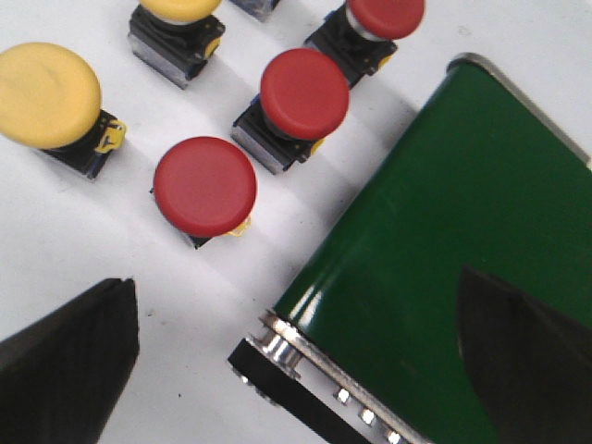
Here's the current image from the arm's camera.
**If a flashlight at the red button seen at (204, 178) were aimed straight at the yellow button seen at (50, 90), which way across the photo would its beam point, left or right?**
left

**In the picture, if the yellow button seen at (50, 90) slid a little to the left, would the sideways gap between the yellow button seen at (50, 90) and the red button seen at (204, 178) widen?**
yes

